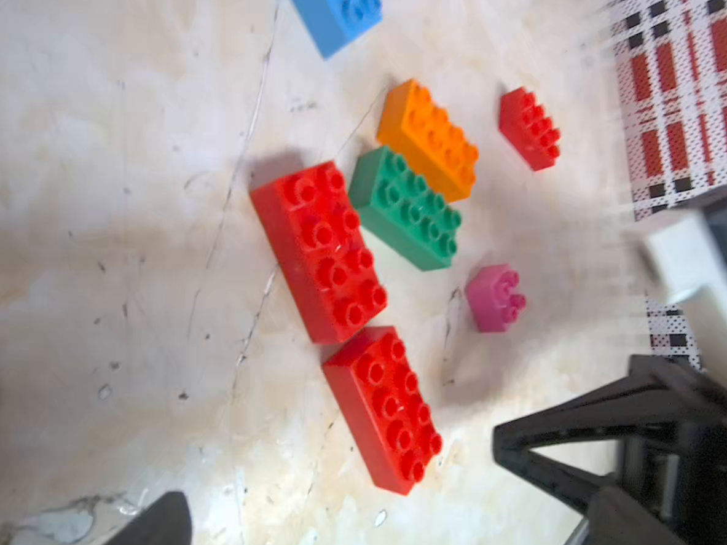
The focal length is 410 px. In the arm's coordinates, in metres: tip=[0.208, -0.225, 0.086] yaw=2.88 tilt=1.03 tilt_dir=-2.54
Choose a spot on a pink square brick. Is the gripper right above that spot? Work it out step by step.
Pink square brick: at (496, 298)
Spot straight below the gripper: (232, 470)
Error right in the picture ≈ 0.154 m
Error up in the picture ≈ 0.075 m
Picture right, in the arm's axes = (cos(yaw), sin(yaw)) = (cos(2.88), sin(2.88)) = (-0.966, 0.259)
Picture up, in the arm's axes = (-sin(yaw), cos(yaw)) = (-0.259, -0.966)
Move = error right * picture right + error up * picture up = 0.154 * (-0.966, 0.259) + 0.075 * (-0.259, -0.966) = (-0.168, -0.033) m
Goal = tip + move = (0.208, -0.225) + (-0.168, -0.033) = (0.040, -0.258) m
Length of the move = sqrt((-0.168)^2 + (-0.033)^2) = 0.171 m
Lined up (within 0.02 m)? 0.171 >= 0.02, so no
